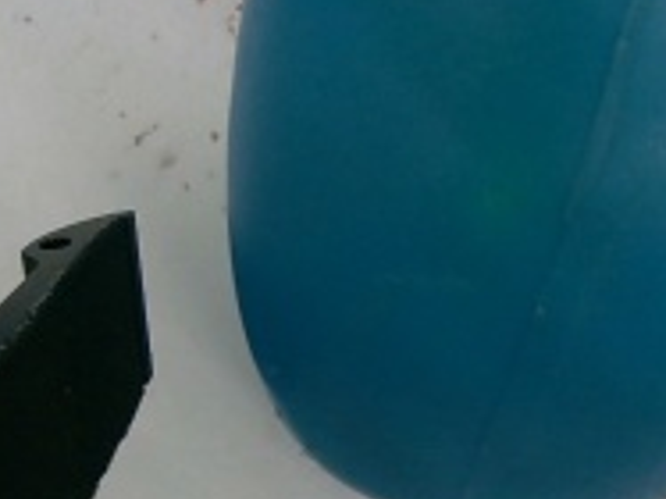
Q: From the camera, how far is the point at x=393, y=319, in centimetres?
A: Approx. 5.3 centimetres.
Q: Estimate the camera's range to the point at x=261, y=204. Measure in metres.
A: Approx. 0.058 metres.
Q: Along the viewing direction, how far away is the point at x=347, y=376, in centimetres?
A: Approx. 5.8 centimetres.
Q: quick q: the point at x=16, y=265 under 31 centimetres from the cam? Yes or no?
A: Yes.
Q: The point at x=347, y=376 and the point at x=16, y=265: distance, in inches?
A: Approx. 7.1 inches.
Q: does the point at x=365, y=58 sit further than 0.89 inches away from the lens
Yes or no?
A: Yes.
